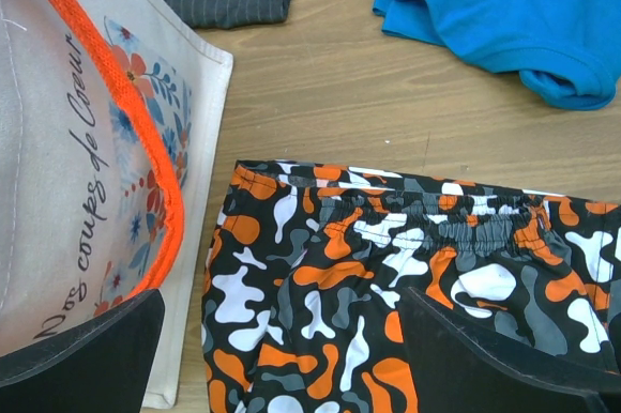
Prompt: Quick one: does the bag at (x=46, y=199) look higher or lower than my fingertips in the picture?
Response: higher

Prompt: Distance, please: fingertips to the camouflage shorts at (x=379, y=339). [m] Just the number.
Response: 0.177

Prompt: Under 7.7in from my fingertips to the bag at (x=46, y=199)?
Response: yes

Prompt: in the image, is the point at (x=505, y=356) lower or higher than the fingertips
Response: lower

